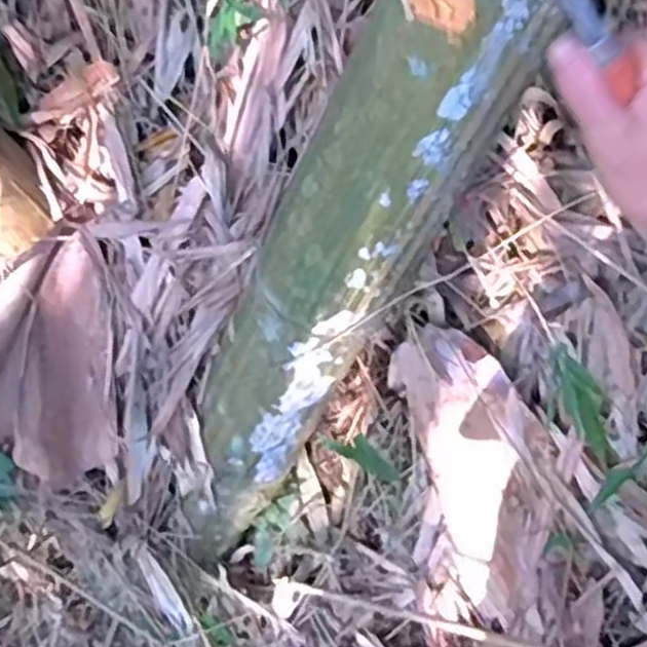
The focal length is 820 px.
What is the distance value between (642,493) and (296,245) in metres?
0.536

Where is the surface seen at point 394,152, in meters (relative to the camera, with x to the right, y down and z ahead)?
(0.056, -0.134, 0.637)

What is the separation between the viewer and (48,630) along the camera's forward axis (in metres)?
1.239

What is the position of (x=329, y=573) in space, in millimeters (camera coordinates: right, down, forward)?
(7, 329, 1101)

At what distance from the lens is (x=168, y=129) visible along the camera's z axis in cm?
99.2

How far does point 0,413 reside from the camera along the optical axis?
938 mm

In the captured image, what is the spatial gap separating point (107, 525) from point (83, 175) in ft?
1.421

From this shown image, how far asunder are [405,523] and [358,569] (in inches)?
3.43

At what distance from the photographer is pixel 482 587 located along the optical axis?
1.028 metres

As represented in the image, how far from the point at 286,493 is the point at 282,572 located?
0.420 ft

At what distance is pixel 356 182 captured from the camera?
66.7 cm

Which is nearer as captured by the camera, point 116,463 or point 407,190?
point 407,190

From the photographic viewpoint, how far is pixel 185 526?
40.96 inches

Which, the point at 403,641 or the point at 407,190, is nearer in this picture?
the point at 407,190

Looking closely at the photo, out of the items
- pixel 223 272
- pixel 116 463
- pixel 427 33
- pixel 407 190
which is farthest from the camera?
pixel 116 463

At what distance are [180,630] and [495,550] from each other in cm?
41.4

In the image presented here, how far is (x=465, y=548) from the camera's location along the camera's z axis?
1.030 metres

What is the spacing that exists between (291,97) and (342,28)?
0.111 meters

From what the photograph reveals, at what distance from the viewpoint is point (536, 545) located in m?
1.011

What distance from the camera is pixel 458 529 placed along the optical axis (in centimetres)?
102.9

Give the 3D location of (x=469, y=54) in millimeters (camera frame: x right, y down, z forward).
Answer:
(104, -191, 578)

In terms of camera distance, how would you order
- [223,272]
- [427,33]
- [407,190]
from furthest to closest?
[223,272] > [407,190] > [427,33]

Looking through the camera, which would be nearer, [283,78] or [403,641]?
[283,78]
